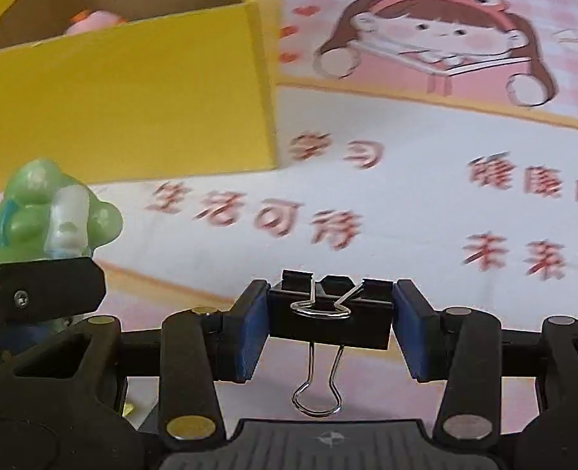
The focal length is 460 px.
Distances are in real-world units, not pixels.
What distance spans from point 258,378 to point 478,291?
0.126 metres

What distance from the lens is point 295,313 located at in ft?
0.446

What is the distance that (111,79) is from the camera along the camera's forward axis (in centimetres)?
24.7

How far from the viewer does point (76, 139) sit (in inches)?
11.22

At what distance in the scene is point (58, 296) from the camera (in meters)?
0.114

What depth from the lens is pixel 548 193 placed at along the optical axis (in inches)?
10.87

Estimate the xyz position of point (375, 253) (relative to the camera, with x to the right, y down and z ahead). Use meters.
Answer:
(0.049, 0.011, 0.266)

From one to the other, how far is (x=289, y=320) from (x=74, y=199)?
90 mm

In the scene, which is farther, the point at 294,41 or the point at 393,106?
the point at 294,41

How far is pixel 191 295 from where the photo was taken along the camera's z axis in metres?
0.261

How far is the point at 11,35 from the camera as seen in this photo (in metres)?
0.339

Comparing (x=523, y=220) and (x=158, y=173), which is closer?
(x=523, y=220)

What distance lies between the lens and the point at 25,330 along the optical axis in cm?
10.7

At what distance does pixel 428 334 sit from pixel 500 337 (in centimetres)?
1.9

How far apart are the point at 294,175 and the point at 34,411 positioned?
0.262 meters

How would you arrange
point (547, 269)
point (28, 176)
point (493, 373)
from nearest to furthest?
point (493, 373), point (28, 176), point (547, 269)

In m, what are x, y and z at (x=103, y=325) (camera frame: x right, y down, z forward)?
(-0.038, 0.019, 0.091)

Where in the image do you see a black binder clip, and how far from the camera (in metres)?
(328, 315), 0.134 metres
